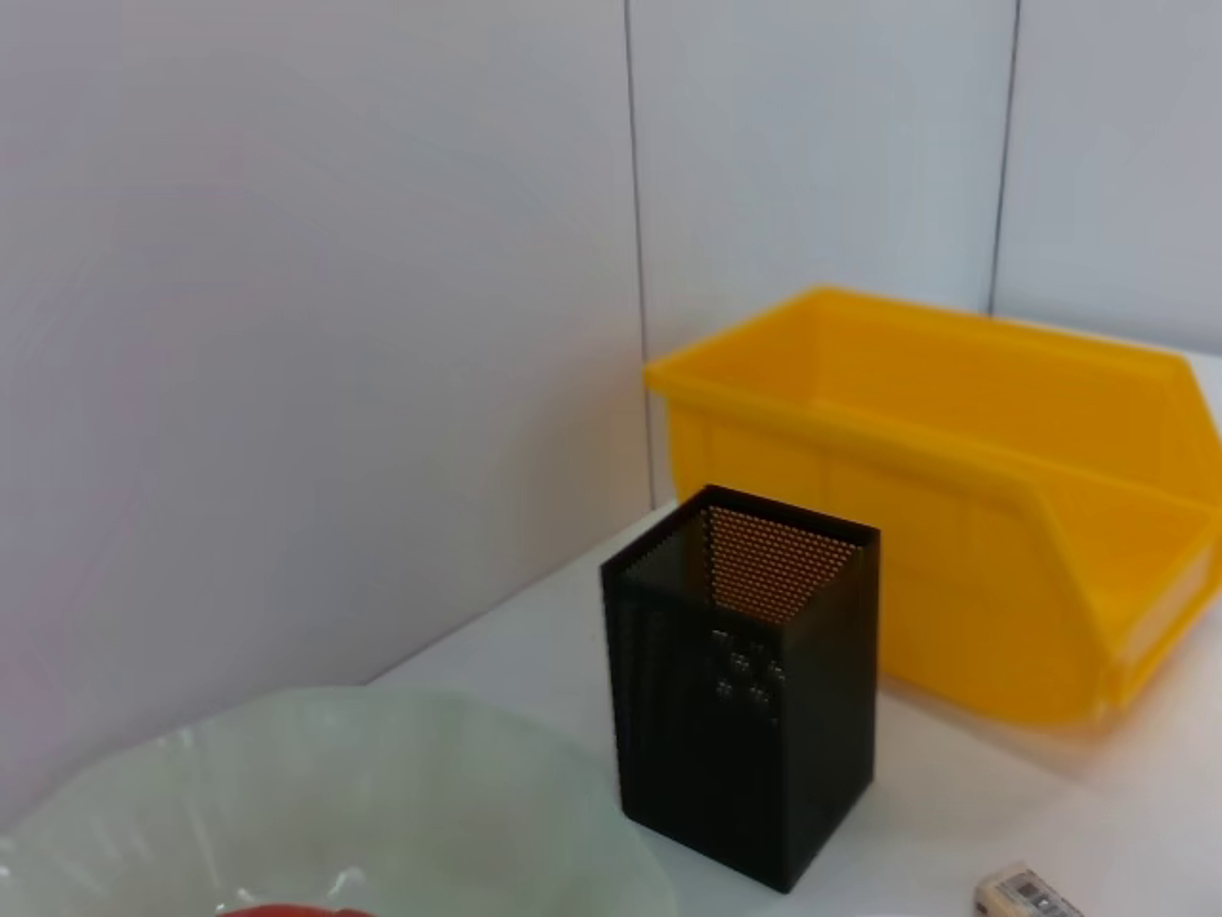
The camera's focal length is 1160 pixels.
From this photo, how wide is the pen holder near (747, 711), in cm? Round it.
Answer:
Approximately 10 centimeters.
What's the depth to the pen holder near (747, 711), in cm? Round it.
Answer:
Approximately 37 centimeters.
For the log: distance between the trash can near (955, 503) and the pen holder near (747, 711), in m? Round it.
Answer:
Approximately 0.12 meters.
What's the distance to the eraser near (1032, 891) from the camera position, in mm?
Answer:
Approximately 382 millimeters.
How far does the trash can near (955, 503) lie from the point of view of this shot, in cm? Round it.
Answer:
Approximately 43 centimeters.
